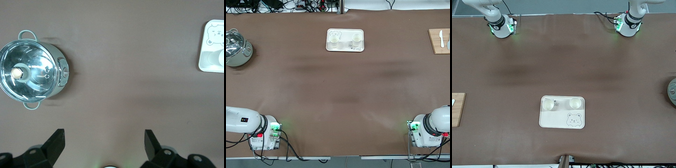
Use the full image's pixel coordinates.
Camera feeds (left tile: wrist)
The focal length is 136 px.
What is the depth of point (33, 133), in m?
0.703
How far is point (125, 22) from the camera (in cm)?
59.8
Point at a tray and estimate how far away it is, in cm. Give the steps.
Location: (212, 45)
Edges: (211, 20), (211, 71)
Apparent size = 71 - 20 = 51 px
Physical size ~ 22.1 cm
Distance = focal length * physical size / apparent size = 136 * 22.1 / 51 = 58.9 cm
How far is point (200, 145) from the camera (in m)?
0.680
